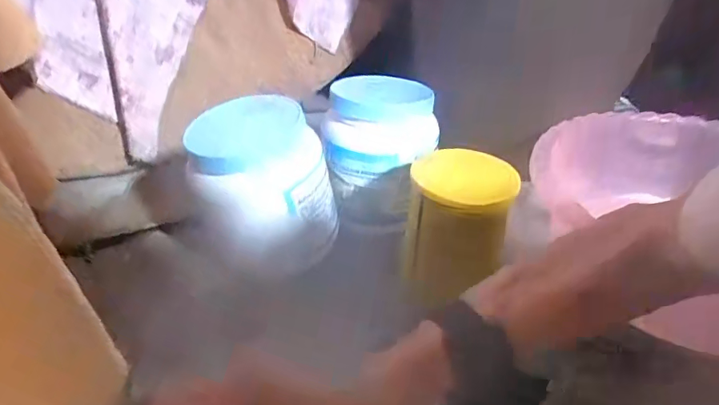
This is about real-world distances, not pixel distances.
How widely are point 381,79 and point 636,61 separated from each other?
1.475ft

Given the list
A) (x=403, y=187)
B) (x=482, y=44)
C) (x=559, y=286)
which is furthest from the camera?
(x=482, y=44)

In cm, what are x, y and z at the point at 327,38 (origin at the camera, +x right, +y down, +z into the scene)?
(-5.3, -27.6, 81.3)

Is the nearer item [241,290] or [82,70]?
[241,290]

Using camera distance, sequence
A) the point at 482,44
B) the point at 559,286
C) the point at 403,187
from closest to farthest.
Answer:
the point at 559,286 < the point at 403,187 < the point at 482,44

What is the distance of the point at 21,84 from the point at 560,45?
2.265ft

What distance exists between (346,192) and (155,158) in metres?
0.307

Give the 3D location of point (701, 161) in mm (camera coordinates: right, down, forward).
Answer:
(457, -55, 643)

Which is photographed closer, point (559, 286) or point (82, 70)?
point (559, 286)

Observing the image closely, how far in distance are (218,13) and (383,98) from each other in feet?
0.929

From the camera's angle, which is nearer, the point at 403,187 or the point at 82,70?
the point at 403,187

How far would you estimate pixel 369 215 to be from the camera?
0.573 metres

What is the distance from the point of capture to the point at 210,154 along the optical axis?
44.9 centimetres

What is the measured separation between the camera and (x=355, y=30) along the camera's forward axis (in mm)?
687

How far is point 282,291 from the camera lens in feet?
1.899

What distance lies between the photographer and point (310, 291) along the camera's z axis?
0.581 metres

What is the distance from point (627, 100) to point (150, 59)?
68.8 centimetres

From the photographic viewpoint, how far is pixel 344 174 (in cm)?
55.1

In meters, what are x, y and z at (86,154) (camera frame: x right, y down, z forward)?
(-0.368, -0.065, 0.650)

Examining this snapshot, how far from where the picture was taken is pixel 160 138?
0.687 m

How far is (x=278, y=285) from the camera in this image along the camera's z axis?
57.4cm

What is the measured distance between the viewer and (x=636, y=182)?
0.660 metres

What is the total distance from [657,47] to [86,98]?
0.767 meters
